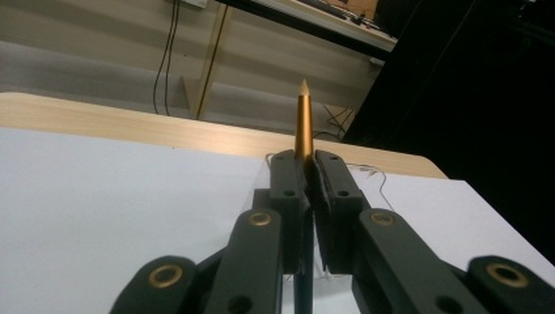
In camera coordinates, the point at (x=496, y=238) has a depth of 47 cm.
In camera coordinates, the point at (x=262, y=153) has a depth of 43 cm.
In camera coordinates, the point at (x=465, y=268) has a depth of 38 cm.
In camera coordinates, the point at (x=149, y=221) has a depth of 25 cm.
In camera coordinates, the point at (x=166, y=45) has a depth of 124 cm.
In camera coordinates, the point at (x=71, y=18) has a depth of 108 cm.
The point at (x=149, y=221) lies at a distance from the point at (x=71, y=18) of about 122 cm.
